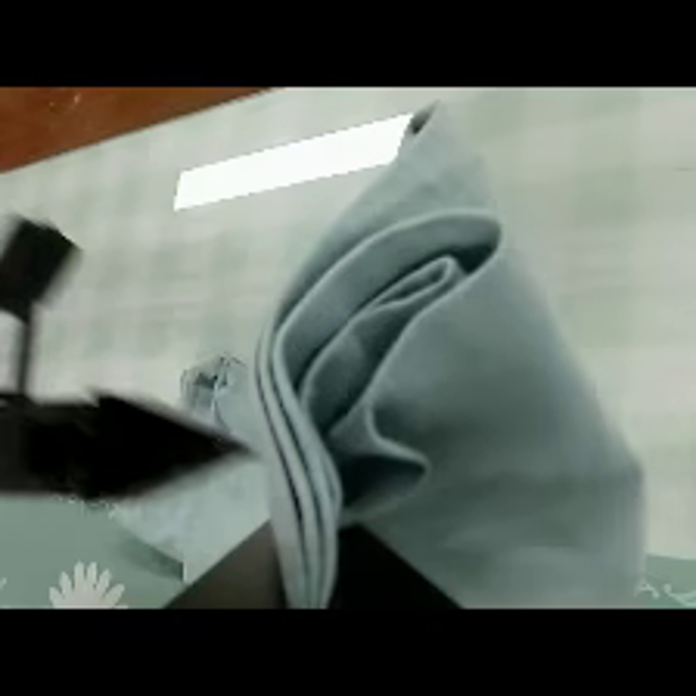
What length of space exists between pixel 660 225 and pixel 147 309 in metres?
0.440

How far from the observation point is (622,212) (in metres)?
0.433

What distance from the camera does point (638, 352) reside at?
408mm

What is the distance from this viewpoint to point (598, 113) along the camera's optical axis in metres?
0.458

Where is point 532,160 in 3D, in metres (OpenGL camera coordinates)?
(0.154, 0.151, -0.476)

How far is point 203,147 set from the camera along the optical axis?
2.216ft

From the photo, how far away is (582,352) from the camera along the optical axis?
42.6 centimetres

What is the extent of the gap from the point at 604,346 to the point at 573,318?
26 mm

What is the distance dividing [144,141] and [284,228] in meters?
0.236

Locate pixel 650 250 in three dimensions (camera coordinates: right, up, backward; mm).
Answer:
(204, 80, -418)

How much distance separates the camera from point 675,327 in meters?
0.400

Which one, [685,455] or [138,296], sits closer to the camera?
[685,455]

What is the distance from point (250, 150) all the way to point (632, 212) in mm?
339

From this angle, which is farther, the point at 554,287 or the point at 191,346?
the point at 191,346

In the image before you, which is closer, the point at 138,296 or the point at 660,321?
the point at 660,321

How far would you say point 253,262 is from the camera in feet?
1.981

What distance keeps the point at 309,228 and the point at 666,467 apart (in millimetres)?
319

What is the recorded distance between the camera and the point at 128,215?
0.719 metres

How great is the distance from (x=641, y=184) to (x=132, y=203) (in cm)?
47.9

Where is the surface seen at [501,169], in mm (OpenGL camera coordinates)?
(137, 149, -488)

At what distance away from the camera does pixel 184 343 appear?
634 mm
